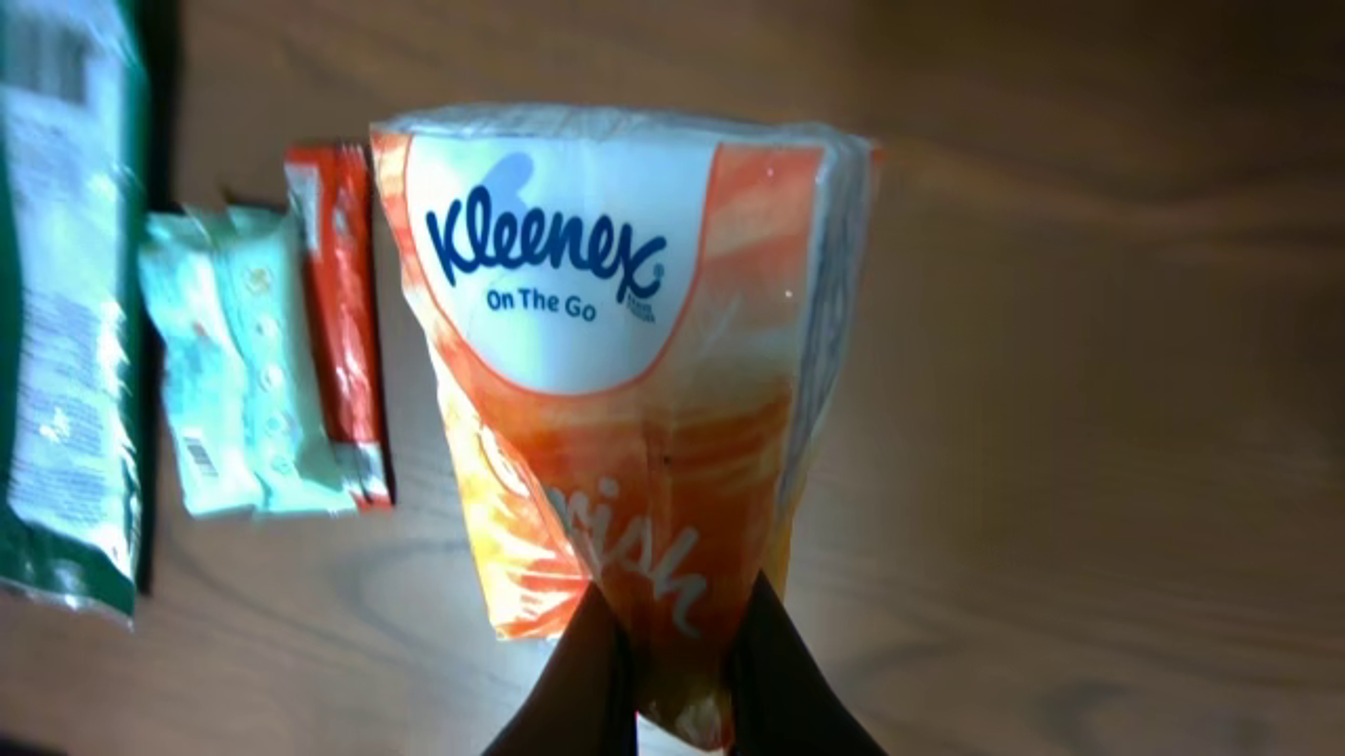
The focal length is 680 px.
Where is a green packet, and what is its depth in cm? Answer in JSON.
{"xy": [221, 259], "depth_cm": 26.7}
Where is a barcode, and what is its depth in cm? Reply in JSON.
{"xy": [49, 45], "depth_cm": 26.1}
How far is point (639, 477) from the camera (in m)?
0.07
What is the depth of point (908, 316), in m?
0.27
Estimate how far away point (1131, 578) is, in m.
0.28
